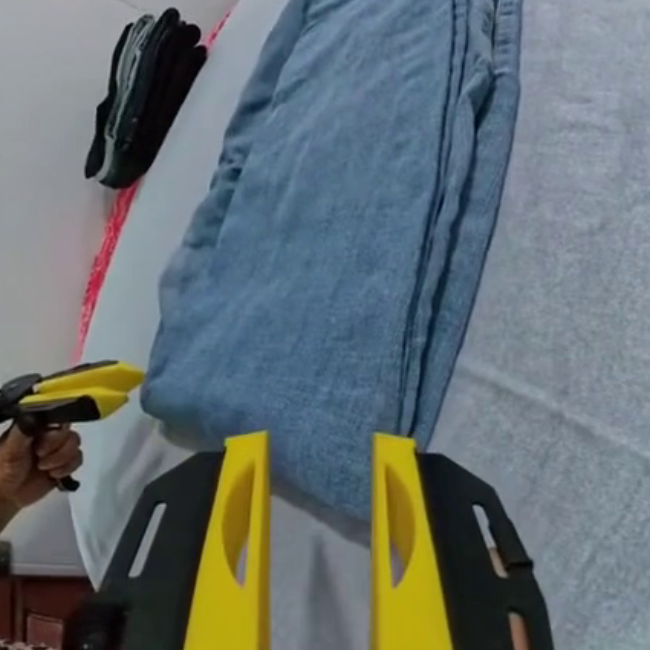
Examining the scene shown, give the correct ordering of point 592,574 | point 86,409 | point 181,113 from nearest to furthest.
point 592,574
point 86,409
point 181,113

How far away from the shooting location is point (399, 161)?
0.819 ft

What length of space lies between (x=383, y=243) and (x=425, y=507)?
173 mm

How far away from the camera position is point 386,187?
25.2 cm

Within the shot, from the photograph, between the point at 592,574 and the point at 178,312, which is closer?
the point at 592,574

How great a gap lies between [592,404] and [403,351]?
0.086 metres

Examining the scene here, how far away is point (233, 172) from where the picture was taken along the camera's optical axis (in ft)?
1.385

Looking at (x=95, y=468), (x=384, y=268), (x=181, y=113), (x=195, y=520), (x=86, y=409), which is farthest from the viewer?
(x=181, y=113)

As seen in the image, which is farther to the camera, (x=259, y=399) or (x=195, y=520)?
(x=259, y=399)

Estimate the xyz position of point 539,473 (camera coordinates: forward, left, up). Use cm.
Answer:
(15.0, -8.6, -5.4)

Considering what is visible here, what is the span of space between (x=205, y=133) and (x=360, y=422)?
554 millimetres

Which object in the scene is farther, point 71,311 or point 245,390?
point 71,311

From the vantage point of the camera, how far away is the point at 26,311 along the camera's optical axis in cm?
92.2

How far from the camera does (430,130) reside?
236 mm

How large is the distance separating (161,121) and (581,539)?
92.4cm

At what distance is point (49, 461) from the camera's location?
347mm

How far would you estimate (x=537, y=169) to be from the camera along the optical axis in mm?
201

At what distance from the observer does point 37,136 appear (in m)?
0.915

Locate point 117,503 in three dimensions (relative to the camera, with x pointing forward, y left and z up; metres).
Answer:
(0.462, 0.264, -0.208)

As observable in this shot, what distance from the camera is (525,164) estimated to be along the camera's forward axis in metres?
0.207

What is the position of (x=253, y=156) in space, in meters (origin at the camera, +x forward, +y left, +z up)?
(0.404, 0.066, 0.163)

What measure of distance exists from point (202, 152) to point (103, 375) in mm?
358

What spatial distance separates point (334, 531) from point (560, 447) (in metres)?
0.128
